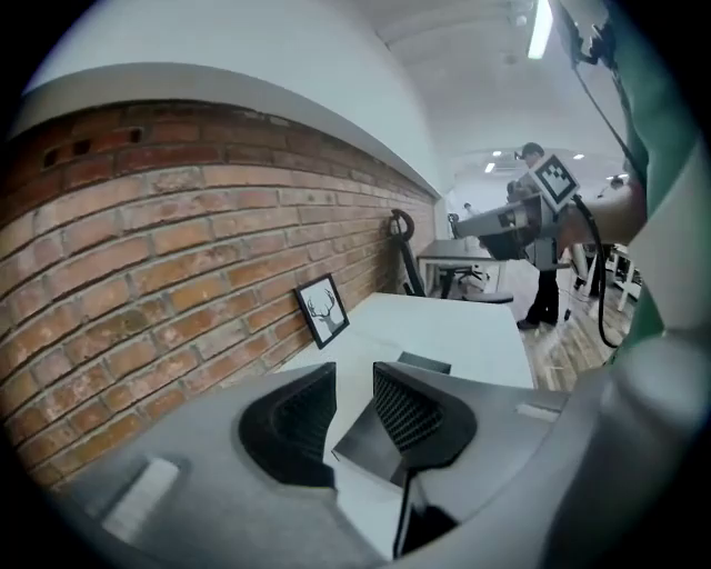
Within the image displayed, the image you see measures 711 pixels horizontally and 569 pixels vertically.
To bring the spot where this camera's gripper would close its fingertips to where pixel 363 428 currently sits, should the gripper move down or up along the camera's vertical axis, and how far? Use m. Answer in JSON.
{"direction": "down", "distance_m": 0.217}

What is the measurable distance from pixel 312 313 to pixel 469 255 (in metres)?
1.450

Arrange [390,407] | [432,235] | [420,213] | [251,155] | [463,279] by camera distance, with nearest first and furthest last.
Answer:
[390,407], [251,155], [420,213], [432,235], [463,279]

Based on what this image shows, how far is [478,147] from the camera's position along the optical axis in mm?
1853

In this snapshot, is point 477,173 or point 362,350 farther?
point 477,173

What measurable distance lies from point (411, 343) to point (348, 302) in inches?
12.30

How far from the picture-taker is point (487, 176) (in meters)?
2.564

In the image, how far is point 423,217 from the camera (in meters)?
1.769

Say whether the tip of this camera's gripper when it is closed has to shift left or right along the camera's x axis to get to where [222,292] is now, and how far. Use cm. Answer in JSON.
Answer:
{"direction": "left", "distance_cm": 29.4}

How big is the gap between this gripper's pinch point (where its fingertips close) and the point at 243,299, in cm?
35.5

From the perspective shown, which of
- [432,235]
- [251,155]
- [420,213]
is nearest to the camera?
[251,155]

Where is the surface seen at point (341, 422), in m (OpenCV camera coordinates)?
(-0.022, 0.213, 0.207)

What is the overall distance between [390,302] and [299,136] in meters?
0.711

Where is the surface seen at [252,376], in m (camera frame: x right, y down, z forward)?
(-0.263, 0.243, 0.354)

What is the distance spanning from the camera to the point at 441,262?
4.572ft

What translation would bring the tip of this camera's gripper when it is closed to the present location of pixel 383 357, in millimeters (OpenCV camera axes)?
(50, 106, 219)

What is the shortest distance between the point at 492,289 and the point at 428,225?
1422 mm

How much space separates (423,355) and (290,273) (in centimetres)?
42.3

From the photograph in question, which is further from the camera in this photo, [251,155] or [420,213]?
[420,213]

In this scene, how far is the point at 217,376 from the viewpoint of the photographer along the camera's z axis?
0.281 meters

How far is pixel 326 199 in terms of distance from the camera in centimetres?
54.2

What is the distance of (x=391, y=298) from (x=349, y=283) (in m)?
0.215

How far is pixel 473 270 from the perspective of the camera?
8.214 ft

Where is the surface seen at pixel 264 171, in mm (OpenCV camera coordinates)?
(-234, -282, 354)

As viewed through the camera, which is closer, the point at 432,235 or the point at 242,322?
the point at 242,322

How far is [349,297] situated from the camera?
2.237 feet

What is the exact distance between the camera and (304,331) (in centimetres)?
49.7
